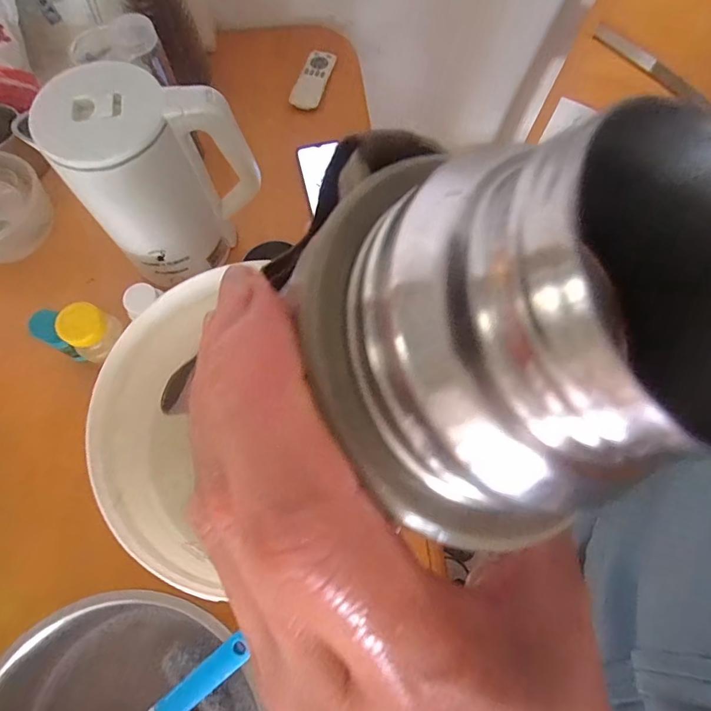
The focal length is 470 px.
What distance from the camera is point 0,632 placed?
0.523 meters

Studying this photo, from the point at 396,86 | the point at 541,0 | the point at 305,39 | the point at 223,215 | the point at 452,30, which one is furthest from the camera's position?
the point at 396,86

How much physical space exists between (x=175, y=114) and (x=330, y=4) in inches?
27.71

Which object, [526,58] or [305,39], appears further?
[526,58]

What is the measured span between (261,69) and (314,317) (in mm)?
862

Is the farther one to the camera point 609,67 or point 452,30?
point 452,30

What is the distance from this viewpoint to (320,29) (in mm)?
817

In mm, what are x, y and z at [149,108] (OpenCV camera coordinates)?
(-205, -247, 465)

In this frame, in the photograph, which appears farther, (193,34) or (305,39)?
(305,39)

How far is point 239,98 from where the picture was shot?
0.769m

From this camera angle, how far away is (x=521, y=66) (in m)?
1.092

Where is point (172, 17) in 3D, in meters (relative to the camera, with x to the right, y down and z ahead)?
(-0.274, -0.507, 0.700)

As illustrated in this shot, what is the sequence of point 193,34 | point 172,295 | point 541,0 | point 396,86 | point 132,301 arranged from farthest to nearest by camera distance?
point 396,86, point 541,0, point 193,34, point 132,301, point 172,295

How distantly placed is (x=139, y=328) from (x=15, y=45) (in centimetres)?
65.9

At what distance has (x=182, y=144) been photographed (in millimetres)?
491

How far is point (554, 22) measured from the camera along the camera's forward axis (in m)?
0.914

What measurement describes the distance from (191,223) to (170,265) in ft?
0.224

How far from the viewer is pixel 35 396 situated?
643 mm

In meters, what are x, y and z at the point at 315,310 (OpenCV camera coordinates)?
(-0.007, -0.008, 0.078)

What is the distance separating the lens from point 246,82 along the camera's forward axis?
771mm

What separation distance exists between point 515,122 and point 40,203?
104.8 cm

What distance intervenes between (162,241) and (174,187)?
0.073 meters

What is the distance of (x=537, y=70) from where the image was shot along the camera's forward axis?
1.028 m
